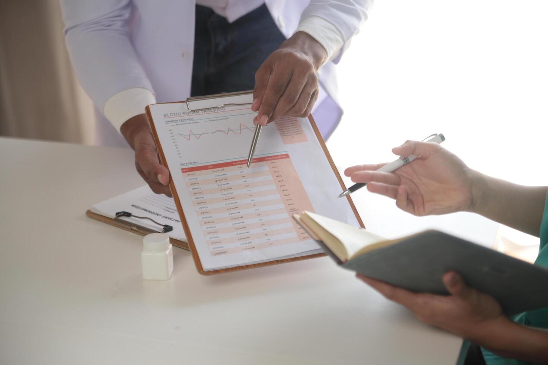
[request] How much distance separates the camera from point [74, 286]?
A. 0.422 metres
B. 0.903 metres
[reply] B.
[request] Is the clipboard metal clip located at [216, 97] less than 0.7 metres out from the lens?
A. Yes
B. No
[reply] B.
[request] When you look at this picture and think about how far things are from the camera, which would you say is nearer, the white coat cuff located at [127, 105] or the brown clipboard located at [183, 214]?
A. the brown clipboard
B. the white coat cuff
[reply] A.
[request] How far into the scene is the small white bottle, counting from the camera?
A. 0.913 metres
B. 0.534 metres
[reply] A.
[request] Compare the depth of point [210, 111] and point [211, 43]. Which is farther?
A. point [210, 111]
B. point [211, 43]
[reply] B.
[request] the depth at point [387, 223]?
A. 0.768 metres
B. 1.101 metres
C. 0.536 metres
[reply] B.
